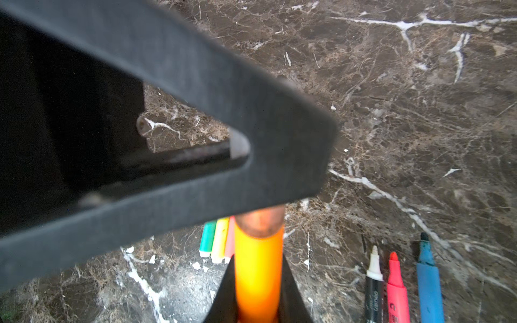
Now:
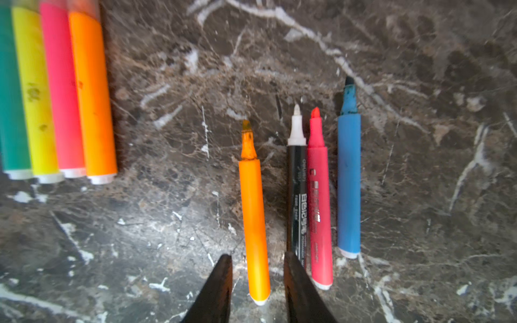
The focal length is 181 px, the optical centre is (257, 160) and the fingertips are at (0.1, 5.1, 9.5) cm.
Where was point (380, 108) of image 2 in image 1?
[459, 262]
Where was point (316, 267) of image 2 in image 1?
out of view
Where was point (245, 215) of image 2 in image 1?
out of view
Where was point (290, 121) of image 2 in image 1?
[370, 257]
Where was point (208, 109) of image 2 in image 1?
[311, 234]
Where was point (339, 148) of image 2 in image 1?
[419, 291]
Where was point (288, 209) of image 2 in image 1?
out of view
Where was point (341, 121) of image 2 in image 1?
[420, 268]
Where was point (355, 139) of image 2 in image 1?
[435, 288]
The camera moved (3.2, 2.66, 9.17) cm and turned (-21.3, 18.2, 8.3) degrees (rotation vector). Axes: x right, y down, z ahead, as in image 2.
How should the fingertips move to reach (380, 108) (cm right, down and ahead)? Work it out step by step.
In image 1: (459, 262)
Lens distortion: small, but non-square pixels can throw off triangulation
Estimated depth ≈ 14.0 cm
Right of the camera ≈ 9.5 cm
Down from the camera ≈ -3.8 cm
From the fingertips = (right, down, depth) − fingertips = (9.5, -3.8, 14.0) − (0.1, 5.1, 9.5) = (9.4, -8.9, 4.5) cm
Between the fingers? no
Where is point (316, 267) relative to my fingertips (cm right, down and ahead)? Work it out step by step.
In image 1: out of view, so can't triangulate
Estimated depth ≈ 13.2 cm
Right of the camera ≈ 4.3 cm
Down from the camera ≈ 7.3 cm
From the fingertips = (right, down, depth) − fingertips = (4.3, 7.3, 13.2) − (0.1, 5.1, 9.5) = (4.2, 2.2, 3.7) cm
Between the fingers? no
